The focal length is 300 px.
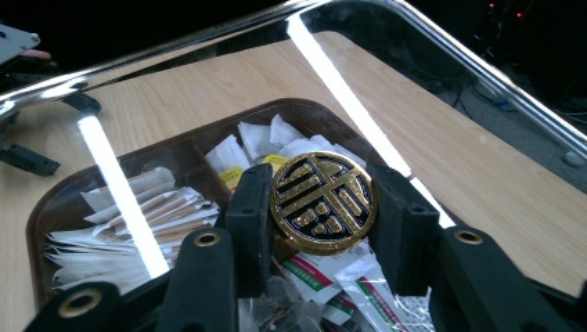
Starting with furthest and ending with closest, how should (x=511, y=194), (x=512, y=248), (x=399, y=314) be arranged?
(x=511, y=194) → (x=512, y=248) → (x=399, y=314)

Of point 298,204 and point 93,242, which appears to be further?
point 93,242

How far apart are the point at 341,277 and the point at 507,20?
1935 mm

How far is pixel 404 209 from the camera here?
0.07m

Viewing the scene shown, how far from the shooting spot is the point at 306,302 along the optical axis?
0.592 ft

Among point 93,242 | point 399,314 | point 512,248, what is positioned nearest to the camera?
point 399,314

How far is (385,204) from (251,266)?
4.0 cm

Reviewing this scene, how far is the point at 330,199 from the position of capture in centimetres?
9.2

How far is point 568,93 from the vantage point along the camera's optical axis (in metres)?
1.35

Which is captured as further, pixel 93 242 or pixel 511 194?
pixel 511 194

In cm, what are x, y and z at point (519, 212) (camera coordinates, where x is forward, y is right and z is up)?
(30.3, 23.2, -4.6)

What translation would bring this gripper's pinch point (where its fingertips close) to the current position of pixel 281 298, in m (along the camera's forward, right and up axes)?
(0.070, -0.015, -0.072)

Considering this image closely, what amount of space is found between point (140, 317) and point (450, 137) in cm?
39.5

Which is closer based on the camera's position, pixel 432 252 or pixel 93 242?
pixel 432 252

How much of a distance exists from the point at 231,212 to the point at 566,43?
1847 millimetres

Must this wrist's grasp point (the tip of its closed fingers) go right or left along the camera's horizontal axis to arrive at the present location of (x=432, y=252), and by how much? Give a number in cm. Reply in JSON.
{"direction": "right", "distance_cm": 2.5}

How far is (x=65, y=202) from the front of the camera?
223 mm

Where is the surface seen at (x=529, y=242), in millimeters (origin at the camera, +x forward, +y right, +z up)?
(280, 223, -71)

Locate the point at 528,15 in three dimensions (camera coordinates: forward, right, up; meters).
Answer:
(1.572, 1.243, 0.797)

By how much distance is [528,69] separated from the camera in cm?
155.2

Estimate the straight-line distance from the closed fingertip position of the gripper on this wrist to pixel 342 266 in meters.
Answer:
0.11

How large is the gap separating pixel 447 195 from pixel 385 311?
0.18 m

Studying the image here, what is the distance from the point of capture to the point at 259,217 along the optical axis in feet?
0.24

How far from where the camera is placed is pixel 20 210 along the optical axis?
0.898ft

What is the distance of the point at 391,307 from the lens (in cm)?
18.1

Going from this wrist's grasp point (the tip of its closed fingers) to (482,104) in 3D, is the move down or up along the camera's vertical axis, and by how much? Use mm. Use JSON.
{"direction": "up", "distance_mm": 322}

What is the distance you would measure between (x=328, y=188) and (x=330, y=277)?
126 mm
